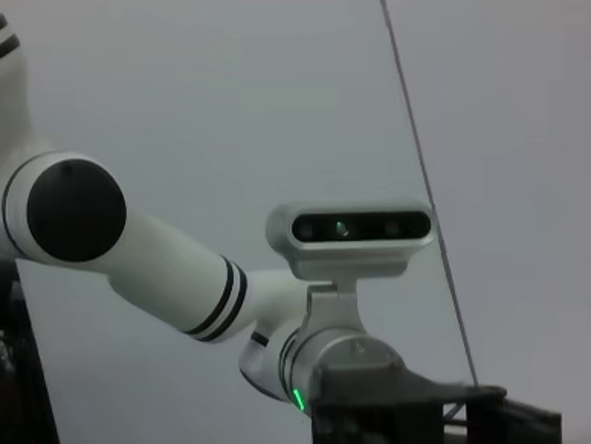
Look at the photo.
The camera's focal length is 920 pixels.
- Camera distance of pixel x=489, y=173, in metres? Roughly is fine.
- Close to 0.90 metres.
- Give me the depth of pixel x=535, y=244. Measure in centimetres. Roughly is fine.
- 91 centimetres or so.
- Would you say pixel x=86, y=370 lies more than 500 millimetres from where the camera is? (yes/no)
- Yes.
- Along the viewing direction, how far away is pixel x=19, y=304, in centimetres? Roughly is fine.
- Roughly 89 centimetres from the viewpoint.
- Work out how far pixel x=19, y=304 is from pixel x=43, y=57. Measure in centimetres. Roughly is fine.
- About 24 centimetres apart.
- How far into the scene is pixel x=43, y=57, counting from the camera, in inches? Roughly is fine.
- 34 inches, roughly.
